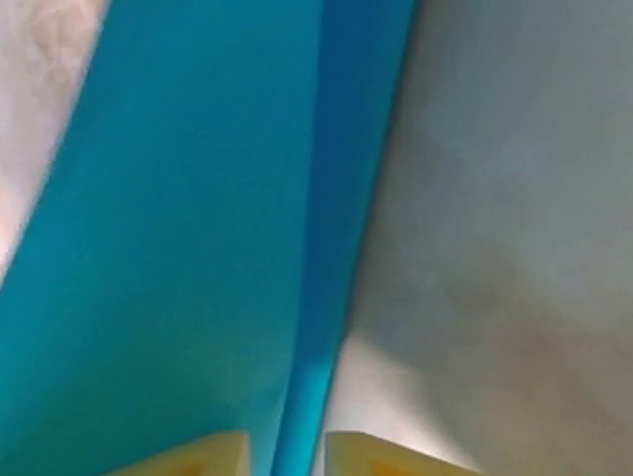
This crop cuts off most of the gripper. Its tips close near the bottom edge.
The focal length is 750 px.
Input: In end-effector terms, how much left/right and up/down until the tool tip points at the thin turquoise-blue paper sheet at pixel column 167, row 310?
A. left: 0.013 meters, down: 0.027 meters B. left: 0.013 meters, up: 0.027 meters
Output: B.
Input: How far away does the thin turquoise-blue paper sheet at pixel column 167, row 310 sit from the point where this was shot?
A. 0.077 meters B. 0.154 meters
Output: A.
